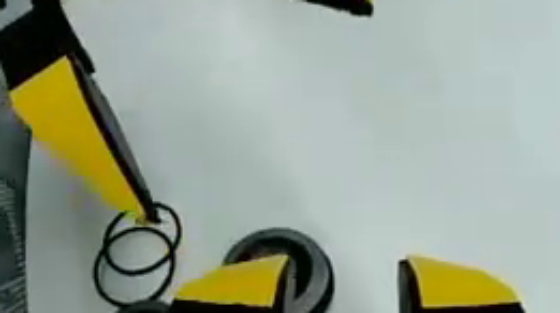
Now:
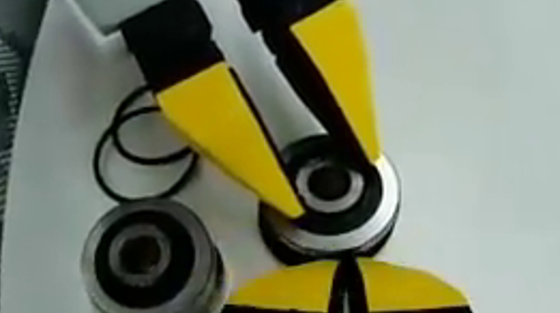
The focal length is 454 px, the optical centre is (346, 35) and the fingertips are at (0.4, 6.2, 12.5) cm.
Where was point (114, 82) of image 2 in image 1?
[99, 210]
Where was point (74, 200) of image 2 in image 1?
[82, 310]
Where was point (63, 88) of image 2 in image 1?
[56, 216]
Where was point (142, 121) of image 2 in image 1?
[126, 240]
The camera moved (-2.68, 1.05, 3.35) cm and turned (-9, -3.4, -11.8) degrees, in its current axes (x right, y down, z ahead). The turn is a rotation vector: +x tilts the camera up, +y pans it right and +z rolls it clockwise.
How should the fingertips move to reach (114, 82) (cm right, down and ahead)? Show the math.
In image 1: (99, 210)
Lens distortion: too large to triangulate
Estimated depth ~ 18.4 cm
Right of the camera ~ -10.4 cm
Down from the camera ~ 2.1 cm
Offset = (right, down, depth) - fingertips = (-10.4, 2.1, 18.4) - (0.4, 6.2, 12.5) = (-10.8, -4.1, 5.9) cm
Between the fingers? no
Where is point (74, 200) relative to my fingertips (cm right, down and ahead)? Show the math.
In image 1: (82, 310)
Lens distortion: too large to triangulate
Estimated depth ~ 13.7 cm
Right of the camera ~ -10.0 cm
Down from the camera ~ 6.1 cm
Offset = (right, down, depth) - fingertips = (-10.0, 6.1, 13.7) - (0.4, 6.2, 12.5) = (-10.4, -0.1, 1.2) cm
Between the fingers? no
